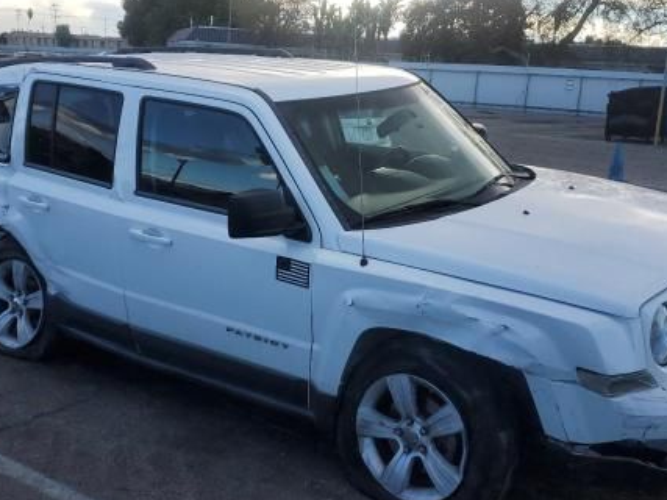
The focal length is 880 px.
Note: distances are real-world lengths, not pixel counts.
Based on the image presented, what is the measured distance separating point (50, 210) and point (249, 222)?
177 cm

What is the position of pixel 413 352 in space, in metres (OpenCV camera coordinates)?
(0.32, 0.41, 3.47)

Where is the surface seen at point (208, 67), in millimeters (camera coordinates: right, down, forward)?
(-657, -956, 4685)

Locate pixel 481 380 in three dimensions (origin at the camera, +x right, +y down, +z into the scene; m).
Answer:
(0.57, 0.50, 3.33)

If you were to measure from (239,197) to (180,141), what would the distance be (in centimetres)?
90

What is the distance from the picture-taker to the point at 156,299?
14.3 ft

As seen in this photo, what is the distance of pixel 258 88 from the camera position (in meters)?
4.13

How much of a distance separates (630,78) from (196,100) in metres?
34.4

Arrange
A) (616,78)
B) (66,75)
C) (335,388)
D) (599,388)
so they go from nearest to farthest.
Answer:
(599,388), (335,388), (66,75), (616,78)

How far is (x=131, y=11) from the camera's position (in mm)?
79325

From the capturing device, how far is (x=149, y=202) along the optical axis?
4371 mm

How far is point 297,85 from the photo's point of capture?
4.26m

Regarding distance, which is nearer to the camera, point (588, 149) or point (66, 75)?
point (66, 75)

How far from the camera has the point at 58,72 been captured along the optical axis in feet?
16.3

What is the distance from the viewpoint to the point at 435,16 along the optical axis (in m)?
52.7

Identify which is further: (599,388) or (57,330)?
(57,330)

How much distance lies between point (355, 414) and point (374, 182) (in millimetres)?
1067

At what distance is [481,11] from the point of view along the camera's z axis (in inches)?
2029

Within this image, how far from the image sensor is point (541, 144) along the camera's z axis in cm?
2290

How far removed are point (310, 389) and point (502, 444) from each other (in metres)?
0.94

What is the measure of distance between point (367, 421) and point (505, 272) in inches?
35.5

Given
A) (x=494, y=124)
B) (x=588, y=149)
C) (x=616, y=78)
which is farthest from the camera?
(x=616, y=78)

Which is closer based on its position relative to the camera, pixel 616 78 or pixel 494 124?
pixel 494 124
